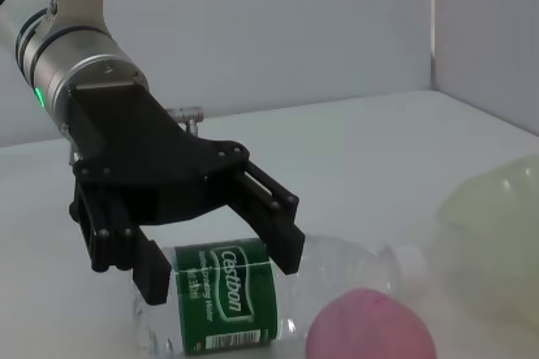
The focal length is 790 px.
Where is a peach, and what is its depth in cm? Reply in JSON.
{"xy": [371, 340], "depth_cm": 40.5}
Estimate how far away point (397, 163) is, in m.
0.735
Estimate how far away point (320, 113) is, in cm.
89.8
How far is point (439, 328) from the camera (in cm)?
47.2
